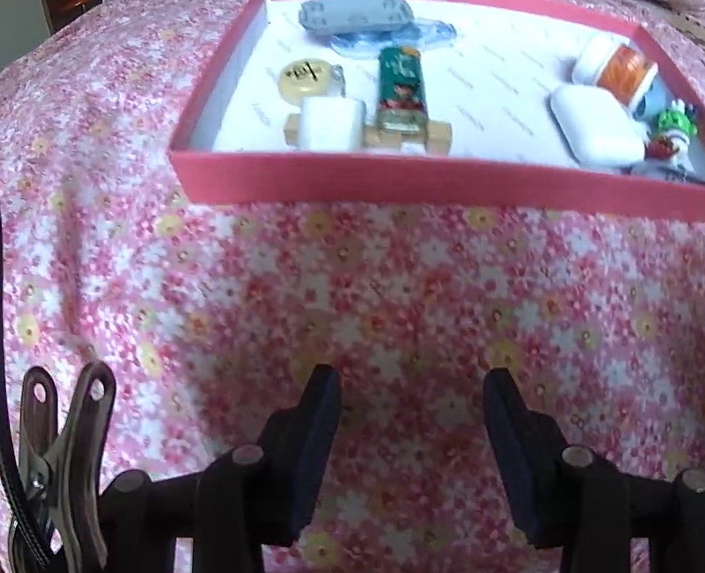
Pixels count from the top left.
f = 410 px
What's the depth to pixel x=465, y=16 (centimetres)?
approx. 23.2 cm
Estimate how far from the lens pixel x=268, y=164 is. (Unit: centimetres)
approx. 14.8 cm
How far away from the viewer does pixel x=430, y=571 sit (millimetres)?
approx. 106 mm
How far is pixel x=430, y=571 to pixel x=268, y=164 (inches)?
approx. 6.0 in
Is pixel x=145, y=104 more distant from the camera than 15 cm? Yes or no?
yes
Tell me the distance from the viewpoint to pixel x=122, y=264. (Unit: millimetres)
approx. 161 mm
